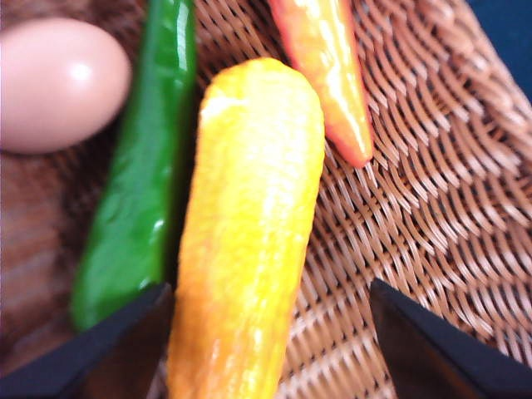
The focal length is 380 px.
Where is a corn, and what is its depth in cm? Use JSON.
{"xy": [250, 224], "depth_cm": 11.8}
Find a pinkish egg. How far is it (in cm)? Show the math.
Location: (59, 83)
Edges: (65, 19), (65, 147)
Size in pixels = 147 − 19 = 128 px
True size ≈ 4.6 cm
Depth = focal length × true size ÷ size in pixels = 380 × 4.6 ÷ 128 = 13.7 cm
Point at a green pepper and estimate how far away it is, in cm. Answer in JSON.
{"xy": [141, 183], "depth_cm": 13.1}
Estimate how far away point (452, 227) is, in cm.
15.9
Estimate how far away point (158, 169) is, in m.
0.13
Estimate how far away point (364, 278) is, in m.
0.17
